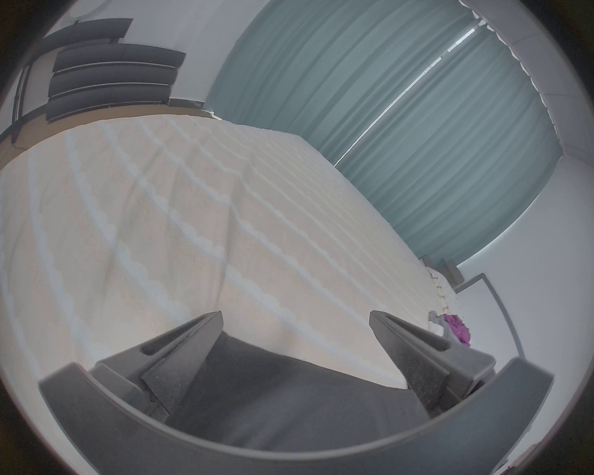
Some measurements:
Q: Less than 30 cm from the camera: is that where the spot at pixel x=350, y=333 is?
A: Yes.
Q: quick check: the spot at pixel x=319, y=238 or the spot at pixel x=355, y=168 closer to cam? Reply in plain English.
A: Out of the spot at pixel x=319, y=238 and the spot at pixel x=355, y=168, closest to the camera is the spot at pixel x=319, y=238.
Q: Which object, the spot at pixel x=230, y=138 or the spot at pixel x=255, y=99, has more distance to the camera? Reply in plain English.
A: Of the spot at pixel x=230, y=138 and the spot at pixel x=255, y=99, the more remote from the camera is the spot at pixel x=255, y=99.
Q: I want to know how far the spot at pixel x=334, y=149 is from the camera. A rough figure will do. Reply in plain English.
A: The spot at pixel x=334, y=149 is at a depth of 128 cm.
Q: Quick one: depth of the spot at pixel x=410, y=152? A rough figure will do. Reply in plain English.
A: Measured from the camera, the spot at pixel x=410, y=152 is 107 cm away.
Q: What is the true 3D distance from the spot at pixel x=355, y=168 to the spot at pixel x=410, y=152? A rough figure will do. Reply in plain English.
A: The vector from the spot at pixel x=355, y=168 to the spot at pixel x=410, y=152 has a length of 50 cm.
